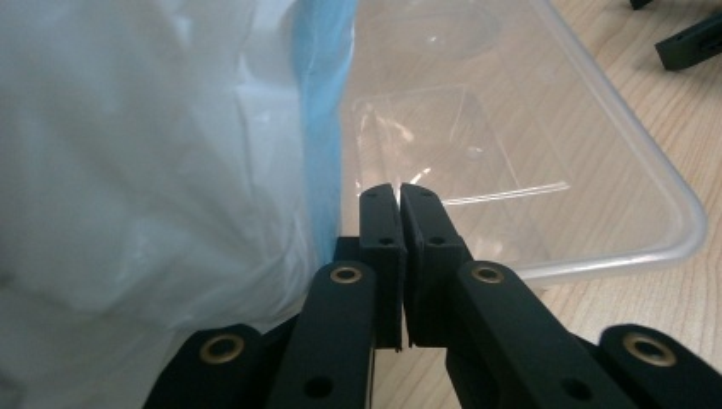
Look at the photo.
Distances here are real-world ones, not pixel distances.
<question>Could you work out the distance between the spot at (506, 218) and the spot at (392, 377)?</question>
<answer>around 0.094 metres</answer>
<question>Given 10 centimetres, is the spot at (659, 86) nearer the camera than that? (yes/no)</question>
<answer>no</answer>
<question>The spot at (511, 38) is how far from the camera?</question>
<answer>around 0.273 metres</answer>
